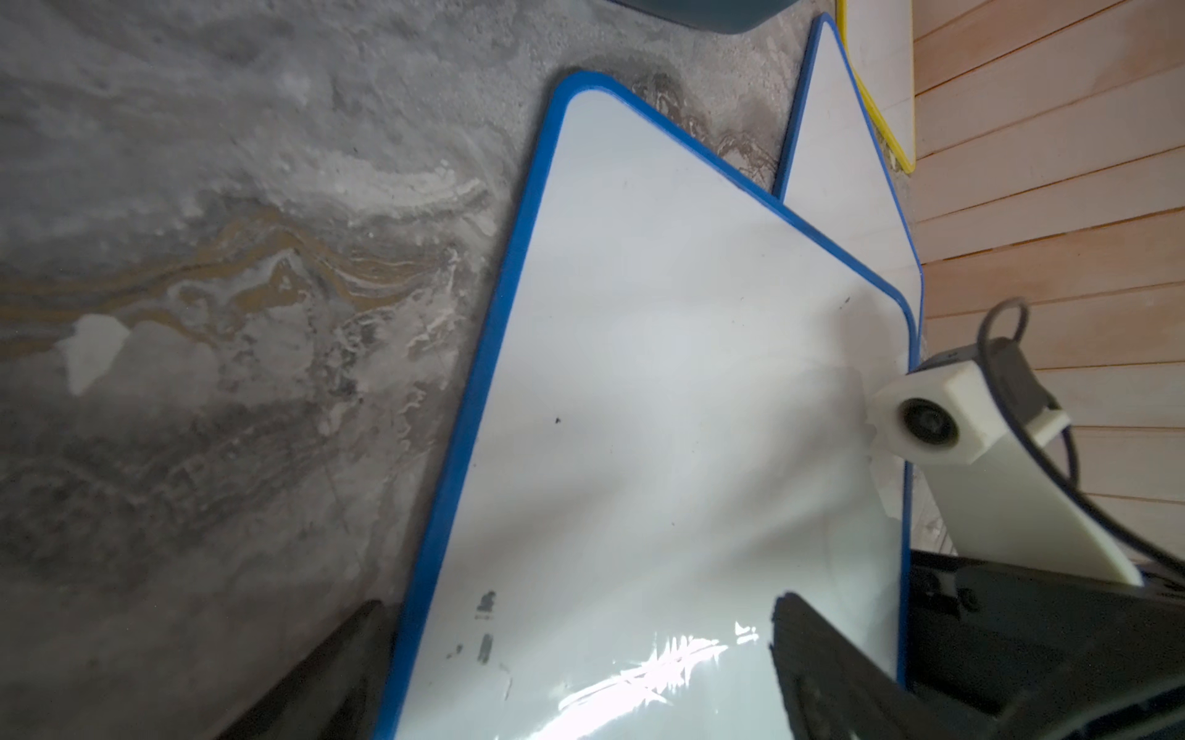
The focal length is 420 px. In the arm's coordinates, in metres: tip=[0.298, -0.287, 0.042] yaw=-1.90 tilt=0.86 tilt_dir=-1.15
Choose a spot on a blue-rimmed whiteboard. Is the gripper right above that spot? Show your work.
Blue-rimmed whiteboard: pixel (668, 481)
Going straight down, the gripper lands at: (518, 577)
Offset right in the picture ≈ 0.059 m
Offset up in the picture ≈ 0.020 m
Picture right, in the arm's axes = (cos(yaw), sin(yaw)) = (cos(-1.90), sin(-1.90)) = (-0.323, -0.946)
Picture up, in the arm's axes = (-sin(yaw), cos(yaw)) = (0.946, -0.323)
Move = offset right × picture right + offset up × picture up = 0.059 × (-0.323, -0.946) + 0.020 × (0.946, -0.323) = (0.000, -0.062) m
Goal = tip + move = (0.298, -0.287) + (0.000, -0.062) = (0.298, -0.349) m
Distance to move = √(0.000² + (-0.062)²) = 0.062 m
Lined up (within 0.02 m)? 0.062 ≥ 0.02, so no
